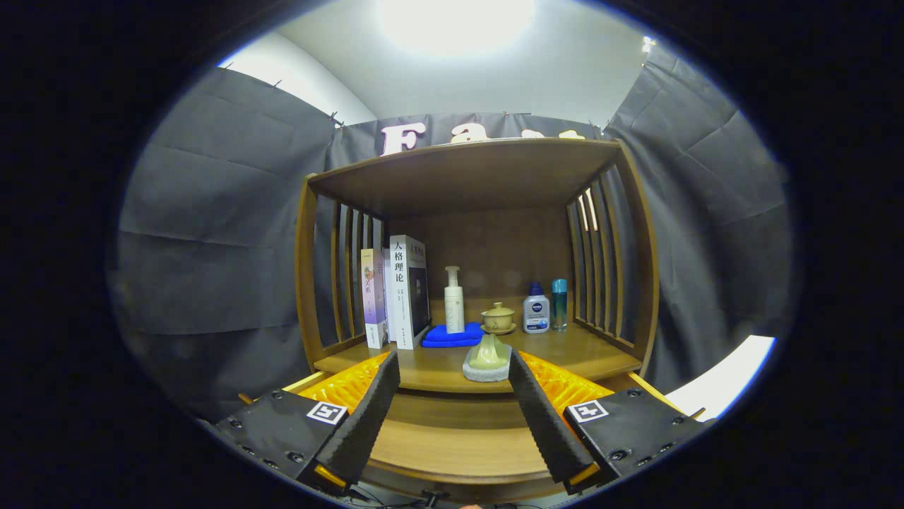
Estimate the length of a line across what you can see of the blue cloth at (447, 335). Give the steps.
Physical size ≈ 12.6 cm
Endpoints: (424, 337), (483, 333)
Apparent size = sqrt((483 - 424)^2 + (337 - 333)^2) = 59 px
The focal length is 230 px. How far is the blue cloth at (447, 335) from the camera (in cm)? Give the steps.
Depth = focal length * physical size / apparent size = 230 * 12.6 / 59 = 49.1 cm
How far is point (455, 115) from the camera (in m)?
1.299
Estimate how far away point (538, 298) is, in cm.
51.1
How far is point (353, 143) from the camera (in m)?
1.147
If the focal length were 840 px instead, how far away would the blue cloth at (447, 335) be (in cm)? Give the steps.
Depth = focal length * physical size / apparent size = 840 * 12.6 / 59 = 179.4 cm
